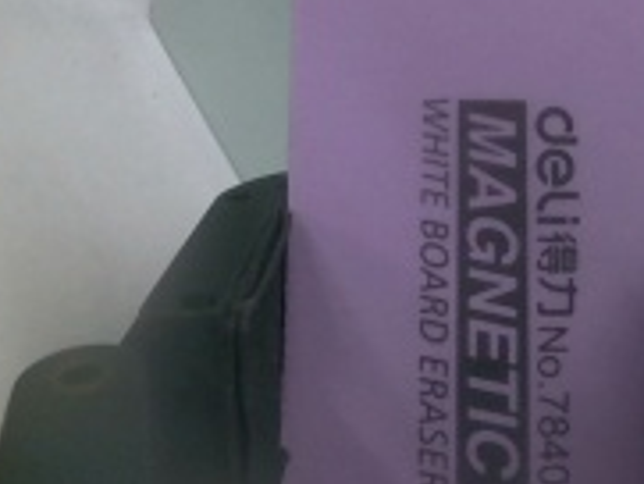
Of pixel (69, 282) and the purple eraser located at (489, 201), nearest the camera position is the purple eraser located at (489, 201).
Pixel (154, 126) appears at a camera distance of 28.2cm.
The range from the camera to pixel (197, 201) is 26.4cm.
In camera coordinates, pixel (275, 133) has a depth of 25.2cm.
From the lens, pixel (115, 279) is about 24.4cm away.
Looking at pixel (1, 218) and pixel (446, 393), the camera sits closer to pixel (446, 393).
